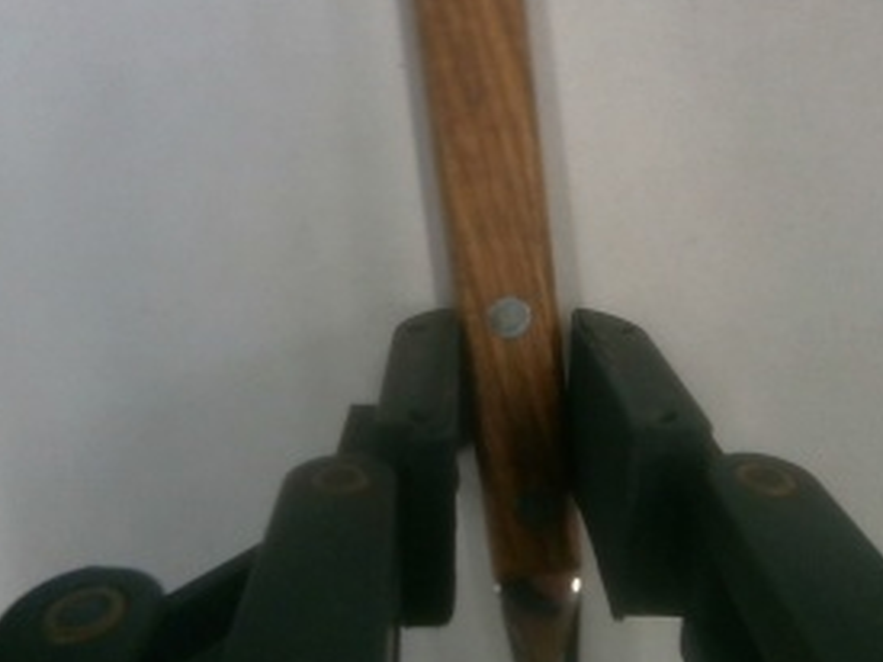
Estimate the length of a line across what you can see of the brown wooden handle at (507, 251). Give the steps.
Actual span ≈ 1.2 cm
Opposite edges: (453, 258), (549, 247)
Span in the image = sqrt((549 - 453)^2 + (258 - 247)^2) = 97 px
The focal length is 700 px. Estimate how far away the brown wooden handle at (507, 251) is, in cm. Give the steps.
Distance from the camera = focal length * actual span / span in the image = 700 * 1.2 / 97 = 8.7 cm
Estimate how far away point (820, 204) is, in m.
0.110
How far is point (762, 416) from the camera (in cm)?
11.2
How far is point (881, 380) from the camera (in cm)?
11.2
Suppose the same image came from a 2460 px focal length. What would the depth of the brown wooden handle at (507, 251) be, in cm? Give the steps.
Distance from the camera = focal length * actual span / span in the image = 2460 * 1.2 / 97 = 30.4 cm
